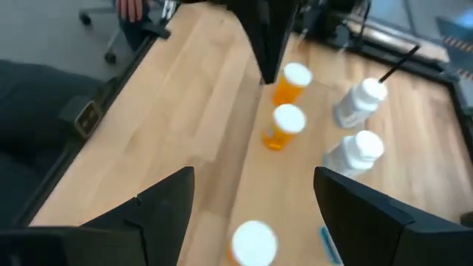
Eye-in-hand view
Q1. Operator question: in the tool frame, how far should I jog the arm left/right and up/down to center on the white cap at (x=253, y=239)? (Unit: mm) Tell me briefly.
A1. It's 7 millimetres to the right and 122 millimetres down.

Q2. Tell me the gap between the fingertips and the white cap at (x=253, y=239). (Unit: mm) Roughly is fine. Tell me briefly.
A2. Something like 149 millimetres.

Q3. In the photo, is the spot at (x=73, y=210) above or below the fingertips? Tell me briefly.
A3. In the photo, the spot at (x=73, y=210) is below the fingertips.

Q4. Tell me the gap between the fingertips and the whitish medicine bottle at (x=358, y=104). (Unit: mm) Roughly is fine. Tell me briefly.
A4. Something like 338 millimetres.

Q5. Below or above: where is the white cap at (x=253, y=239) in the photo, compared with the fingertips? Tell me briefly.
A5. In the photo, the white cap at (x=253, y=239) is below the fingertips.

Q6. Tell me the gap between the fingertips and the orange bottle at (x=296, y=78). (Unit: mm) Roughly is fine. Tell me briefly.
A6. Something like 295 millimetres.

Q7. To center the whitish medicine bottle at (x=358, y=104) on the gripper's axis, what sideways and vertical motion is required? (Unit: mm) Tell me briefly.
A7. Go 187 millimetres to the right and 33 millimetres down.

